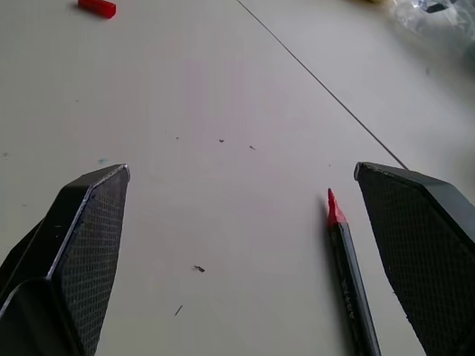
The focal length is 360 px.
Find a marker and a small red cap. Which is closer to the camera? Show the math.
Marker: at (368, 354), depth ≈ 16.9 cm
Small red cap: at (105, 8), depth ≈ 32.0 cm
Compare the depths: 16.9 < 32.0
Answer: marker
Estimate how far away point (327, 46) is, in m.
0.36
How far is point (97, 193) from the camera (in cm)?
8.0
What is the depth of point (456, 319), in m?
0.06
